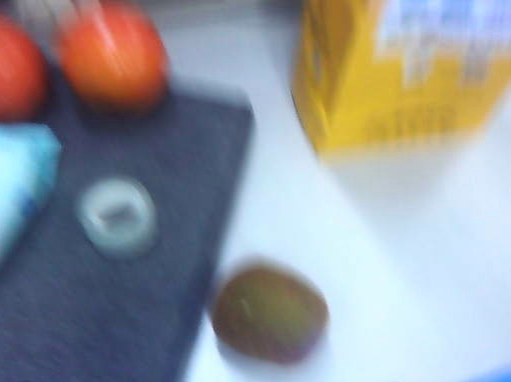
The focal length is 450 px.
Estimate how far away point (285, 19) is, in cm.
46.9
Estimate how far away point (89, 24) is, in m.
0.314
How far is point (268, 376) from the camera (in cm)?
28.3
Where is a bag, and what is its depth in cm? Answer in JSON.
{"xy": [425, 58], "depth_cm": 30.1}
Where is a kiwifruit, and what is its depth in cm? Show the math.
Location: (271, 310)
Edges: (216, 293), (322, 337)
Size in the image = sqrt((322 - 216)^2 + (337 - 293)^2) = 115 px
Actual size: about 6.5 cm
Distance = focal length * actual size / size in the image = 450 * 6.5 / 115 = 25.4 cm
